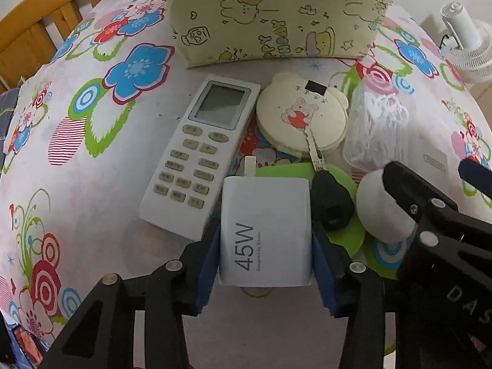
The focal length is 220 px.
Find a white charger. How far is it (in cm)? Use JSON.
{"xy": [265, 214], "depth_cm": 10.6}
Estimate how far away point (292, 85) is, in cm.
17.9
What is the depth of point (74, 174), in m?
0.14
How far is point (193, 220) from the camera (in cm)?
11.8
